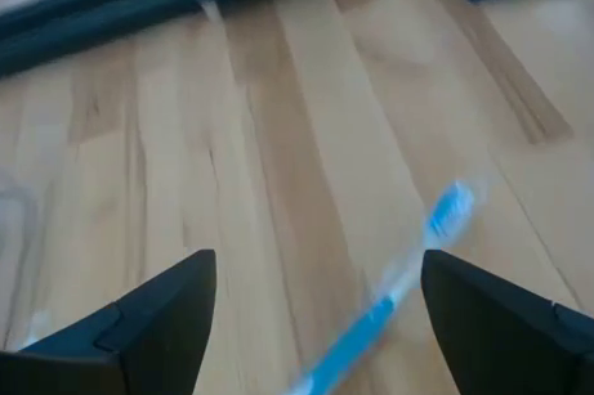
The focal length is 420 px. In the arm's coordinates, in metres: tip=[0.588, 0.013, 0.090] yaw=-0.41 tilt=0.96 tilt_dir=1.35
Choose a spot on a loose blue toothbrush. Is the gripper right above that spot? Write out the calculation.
Loose blue toothbrush: pixel (375, 313)
Going straight down, the gripper lands at: (368, 348)
Error right in the image ≈ 0.004 m
Error up in the image ≈ 0.015 m
Image right, in the arm's axes = (cos(yaw), sin(yaw)) = (cos(-0.41), sin(-0.41)) = (0.917, -0.399)
Image up, in the arm's axes = (-sin(yaw), cos(yaw)) = (0.399, 0.917)
Move = error right × image right + error up × image up = 0.004 × (0.917, -0.399) + 0.015 × (0.399, 0.917) = (0.010, 0.012) m
Goal = tip + move = (0.588, 0.013) + (0.010, 0.012) = (0.598, 0.025) m
Distance to move = √(0.010² + 0.012²) = 0.016 m
Lined up (within 0.02 m)? 0.016 < 0.02, so yes
